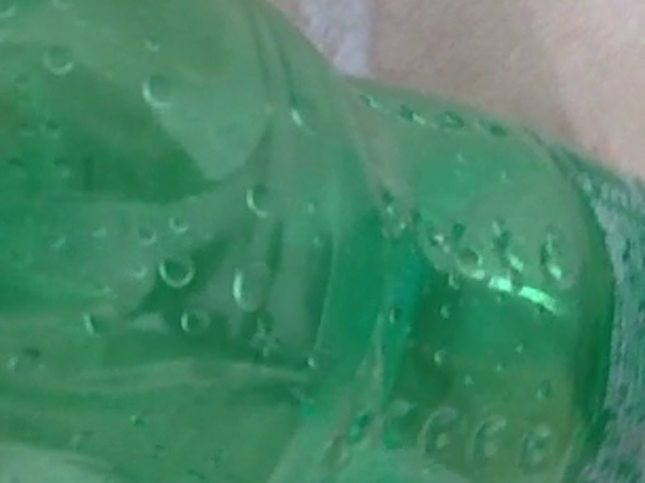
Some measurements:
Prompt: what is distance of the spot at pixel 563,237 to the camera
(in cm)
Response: 9.5 cm

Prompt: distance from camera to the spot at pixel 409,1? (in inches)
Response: 5.6 in

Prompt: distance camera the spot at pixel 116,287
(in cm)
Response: 6.6 cm

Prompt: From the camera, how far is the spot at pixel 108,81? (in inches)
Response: 2.7 in

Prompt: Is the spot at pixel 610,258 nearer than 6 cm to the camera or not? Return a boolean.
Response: False

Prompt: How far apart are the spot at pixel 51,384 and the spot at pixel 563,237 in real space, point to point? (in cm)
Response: 5.9 cm

